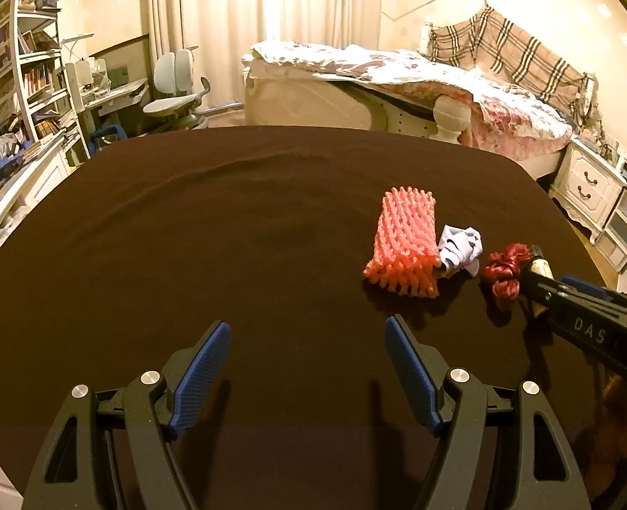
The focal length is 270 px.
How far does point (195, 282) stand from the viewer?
0.166 metres

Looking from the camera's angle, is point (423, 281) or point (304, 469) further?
point (423, 281)

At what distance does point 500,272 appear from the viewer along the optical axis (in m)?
0.152

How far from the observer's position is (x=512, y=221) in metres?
0.223

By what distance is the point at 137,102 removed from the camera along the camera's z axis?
1.312 metres

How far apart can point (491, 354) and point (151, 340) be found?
206mm

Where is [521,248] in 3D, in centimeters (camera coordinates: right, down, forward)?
(16.1, -0.5, 16.3)

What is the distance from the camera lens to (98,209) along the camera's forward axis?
0.750 ft

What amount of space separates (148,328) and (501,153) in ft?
3.453

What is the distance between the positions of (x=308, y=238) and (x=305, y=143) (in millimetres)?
181

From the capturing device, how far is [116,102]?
120.9 cm

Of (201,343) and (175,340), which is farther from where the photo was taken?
(175,340)

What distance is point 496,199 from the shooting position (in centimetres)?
25.1

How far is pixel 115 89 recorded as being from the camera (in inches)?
55.12

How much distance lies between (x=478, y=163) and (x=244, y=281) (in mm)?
349

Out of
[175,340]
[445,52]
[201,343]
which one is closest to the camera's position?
[201,343]

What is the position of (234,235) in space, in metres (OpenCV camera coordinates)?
(-0.060, -0.015, 0.199)

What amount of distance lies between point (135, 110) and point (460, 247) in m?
2.745

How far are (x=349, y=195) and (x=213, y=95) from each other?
8.771ft

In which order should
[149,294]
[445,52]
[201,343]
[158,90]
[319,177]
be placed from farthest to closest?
[445,52] → [158,90] → [319,177] → [149,294] → [201,343]

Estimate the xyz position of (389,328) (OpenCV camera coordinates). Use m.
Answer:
(0.032, 0.031, 0.109)

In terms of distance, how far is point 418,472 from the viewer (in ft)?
0.290

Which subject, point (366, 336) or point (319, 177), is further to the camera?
point (319, 177)
